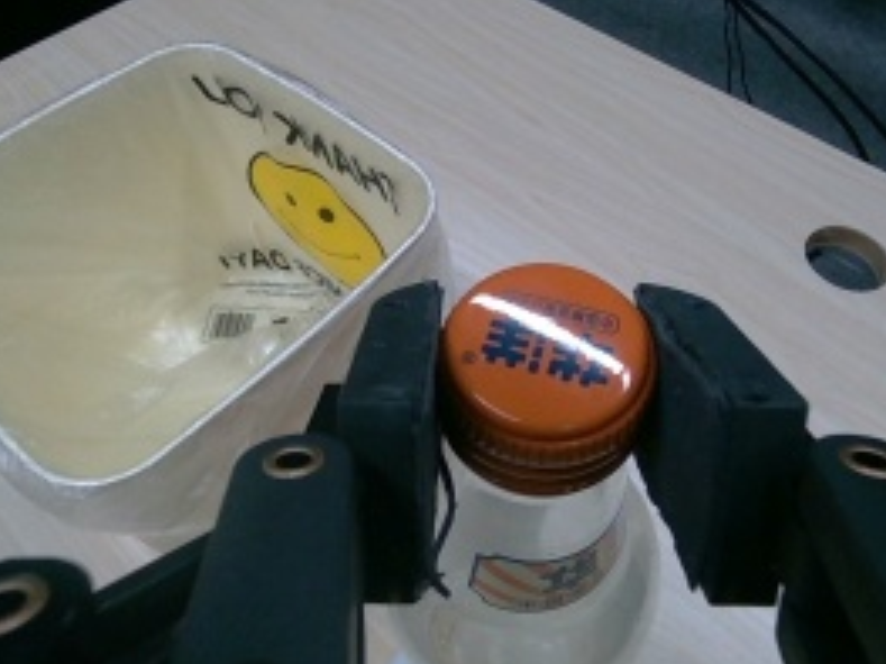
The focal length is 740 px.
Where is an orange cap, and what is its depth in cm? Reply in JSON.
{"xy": [547, 345], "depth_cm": 9.1}
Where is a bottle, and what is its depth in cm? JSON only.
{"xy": [571, 503], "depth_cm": 9.3}
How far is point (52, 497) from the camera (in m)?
0.197
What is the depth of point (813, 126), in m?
1.408
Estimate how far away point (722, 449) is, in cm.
7.3
